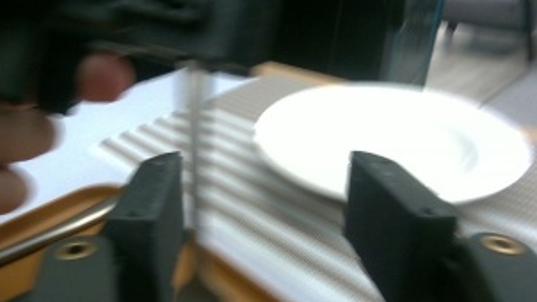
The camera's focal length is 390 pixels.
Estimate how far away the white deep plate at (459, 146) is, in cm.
29.7
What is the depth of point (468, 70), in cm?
268.2
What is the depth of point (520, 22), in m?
2.56
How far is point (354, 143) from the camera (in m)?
0.37
